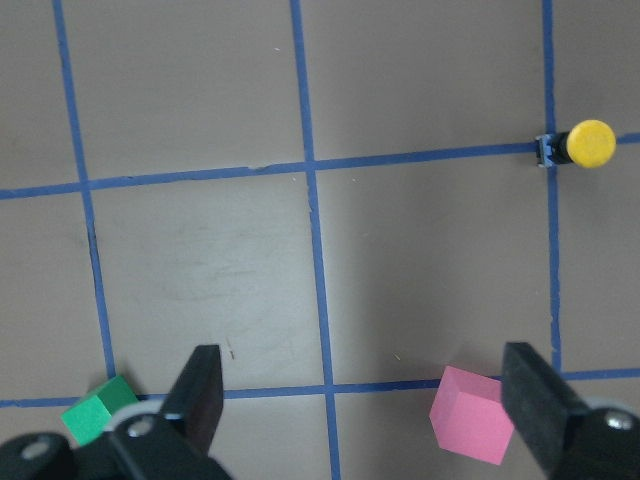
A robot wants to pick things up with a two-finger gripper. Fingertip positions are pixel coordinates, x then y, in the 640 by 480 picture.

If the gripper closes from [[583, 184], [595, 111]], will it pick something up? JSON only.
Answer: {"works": true}

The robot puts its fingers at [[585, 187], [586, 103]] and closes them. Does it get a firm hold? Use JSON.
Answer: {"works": true}

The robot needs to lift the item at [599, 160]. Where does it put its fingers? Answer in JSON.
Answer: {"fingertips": [[572, 112], [577, 180]]}

